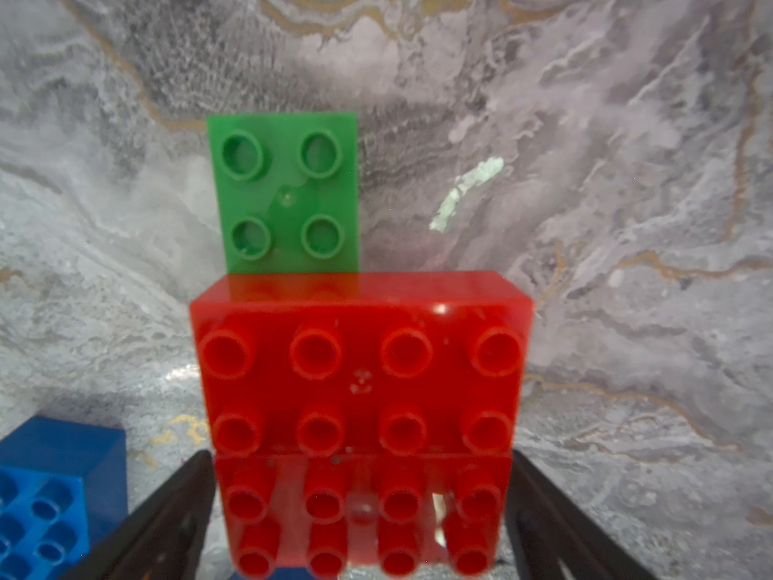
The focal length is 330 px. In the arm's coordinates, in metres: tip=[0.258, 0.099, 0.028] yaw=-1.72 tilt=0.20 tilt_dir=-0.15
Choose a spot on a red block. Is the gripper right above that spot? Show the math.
Red block: at (358, 508)
Spot straight below the gripper: (355, 469)
Error right in the image ≈ 0.001 m
Error up in the image ≈ 0.009 m (measured parallel to the ground, though from here the point appears below the landing spot)
Image right, in the arm's axes = (cos(yaw), sin(yaw)) = (cos(-1.72), sin(-1.72)) = (-0.149, -0.989)
Image up, in the arm's axes = (-sin(yaw), cos(yaw)) = (0.989, -0.149)
Move = error right × image right + error up × image up = 0.001 × (-0.149, -0.989) + 0.009 × (0.989, -0.149) = (0.009, -0.002) m
Goal = tip + move = (0.258, 0.099) + (0.009, -0.002) = (0.267, 0.097) m
Length of the move = √(0.009² + (-0.002)²) = 0.009 m
Lined up (within 0.02 m)? 0.009 < 0.02, so yes
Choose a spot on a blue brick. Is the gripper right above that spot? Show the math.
Blue brick: at (49, 496)
Spot straight below the gripper: (355, 469)
Error right in the image ≈ -0.090 m
Error up in the image ≈ -0.007 m
Image right, in the arm's axes = (cos(yaw), sin(yaw)) = (cos(-1.72), sin(-1.72)) = (-0.149, -0.989)
Image up, in the arm's axes = (-sin(yaw), cos(yaw)) = (0.989, -0.149)
Move = error right × image right + error up × image up = -0.090 × (-0.149, -0.989) + (-0.007) × (0.989, -0.149) = (0.006, 0.090) m
Goal = tip + move = (0.258, 0.099) + (0.006, 0.090) = (0.264, 0.189) m
Length of the move = √(0.006² + 0.090²) = 0.090 m
Lined up (within 0.02 m)? 0.090 ≥ 0.02, so no
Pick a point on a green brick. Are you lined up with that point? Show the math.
Green brick: at (283, 160)
Spot straight below the gripper: (355, 469)
Error right in the image ≈ -0.015 m
Error up in the image ≈ 0.079 m
Image right, in the arm's axes = (cos(yaw), sin(yaw)) = (cos(-1.72), sin(-1.72)) = (-0.149, -0.989)
Image up, in the arm's axes = (-sin(yaw), cos(yaw)) = (0.989, -0.149)
Move = error right × image right + error up × image up = -0.015 × (-0.149, -0.989) + 0.079 × (0.989, -0.149) = (0.080, 0.003) m
Goal = tip + move = (0.258, 0.099) + (0.080, 0.003) = (0.338, 0.102) m
Length of the move = √(0.080² + 0.003²) = 0.080 m
Lined up (within 0.02 m)? 0.080 ≥ 0.02, so no
